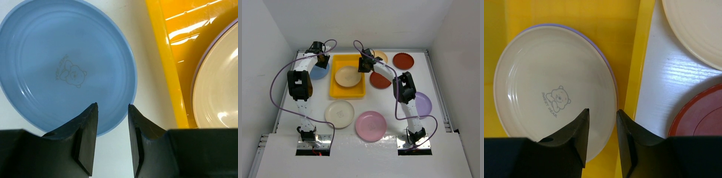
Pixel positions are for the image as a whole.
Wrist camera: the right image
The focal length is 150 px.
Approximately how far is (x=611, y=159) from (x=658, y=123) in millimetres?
95

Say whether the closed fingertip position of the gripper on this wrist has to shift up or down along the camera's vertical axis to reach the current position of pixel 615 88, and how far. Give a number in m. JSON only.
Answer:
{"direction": "up", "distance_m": 0.024}

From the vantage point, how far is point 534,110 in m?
0.237

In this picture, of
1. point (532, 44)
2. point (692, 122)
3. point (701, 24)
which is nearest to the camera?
point (701, 24)

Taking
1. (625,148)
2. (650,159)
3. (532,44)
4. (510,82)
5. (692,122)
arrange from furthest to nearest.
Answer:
(510,82), (532,44), (692,122), (625,148), (650,159)

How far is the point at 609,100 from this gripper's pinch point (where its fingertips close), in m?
0.042

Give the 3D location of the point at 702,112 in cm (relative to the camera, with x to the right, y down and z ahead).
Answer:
(11.9, 2.7, 17.9)

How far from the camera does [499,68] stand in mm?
220

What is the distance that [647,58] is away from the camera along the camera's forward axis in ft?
0.608

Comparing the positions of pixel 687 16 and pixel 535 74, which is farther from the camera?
pixel 535 74

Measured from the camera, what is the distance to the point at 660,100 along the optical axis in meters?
0.191

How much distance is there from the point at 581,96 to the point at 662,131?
12.1 centimetres

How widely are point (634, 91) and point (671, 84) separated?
0.220 feet

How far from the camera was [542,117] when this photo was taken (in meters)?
0.236

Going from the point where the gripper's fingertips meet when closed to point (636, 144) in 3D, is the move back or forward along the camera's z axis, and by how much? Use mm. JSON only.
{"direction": "back", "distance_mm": 86}

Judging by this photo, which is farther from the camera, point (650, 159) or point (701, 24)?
point (701, 24)

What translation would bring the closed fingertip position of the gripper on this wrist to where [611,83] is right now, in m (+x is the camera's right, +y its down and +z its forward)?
(0.010, -0.031, 0.034)

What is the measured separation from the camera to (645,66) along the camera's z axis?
7.40 inches

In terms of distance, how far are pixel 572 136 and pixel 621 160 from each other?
0.193ft

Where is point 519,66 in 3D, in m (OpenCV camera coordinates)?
(-0.133, -0.038, 0.224)

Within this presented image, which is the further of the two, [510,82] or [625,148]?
[510,82]

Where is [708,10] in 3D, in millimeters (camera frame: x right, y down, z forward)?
(109, -85, 154)

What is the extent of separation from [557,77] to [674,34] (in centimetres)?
16.6

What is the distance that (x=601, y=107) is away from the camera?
20.1 centimetres

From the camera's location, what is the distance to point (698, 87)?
17.5 cm

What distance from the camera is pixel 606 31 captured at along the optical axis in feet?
0.628

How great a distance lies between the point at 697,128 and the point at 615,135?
0.359 ft
